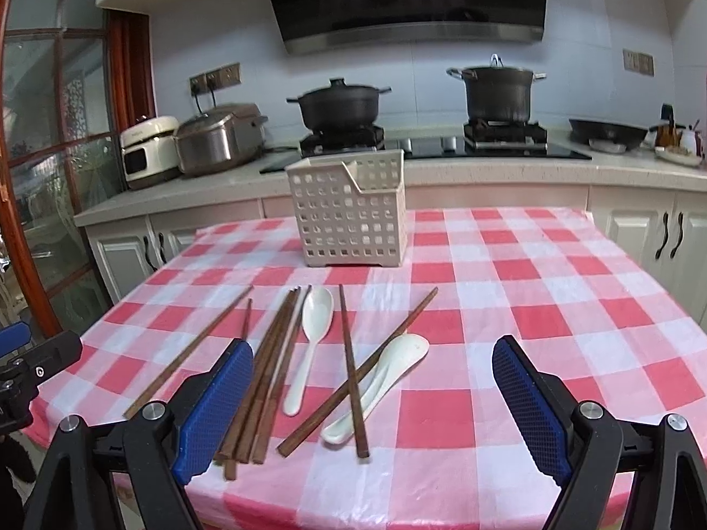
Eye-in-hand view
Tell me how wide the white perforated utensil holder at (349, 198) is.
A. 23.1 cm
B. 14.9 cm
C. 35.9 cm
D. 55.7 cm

B.

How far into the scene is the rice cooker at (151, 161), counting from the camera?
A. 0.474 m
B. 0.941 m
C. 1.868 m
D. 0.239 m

B.

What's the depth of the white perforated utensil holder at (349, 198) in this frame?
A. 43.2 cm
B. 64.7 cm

A.

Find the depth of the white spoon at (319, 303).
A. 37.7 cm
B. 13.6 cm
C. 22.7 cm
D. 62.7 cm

A.

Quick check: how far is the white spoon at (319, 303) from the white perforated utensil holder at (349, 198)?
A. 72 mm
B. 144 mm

B.

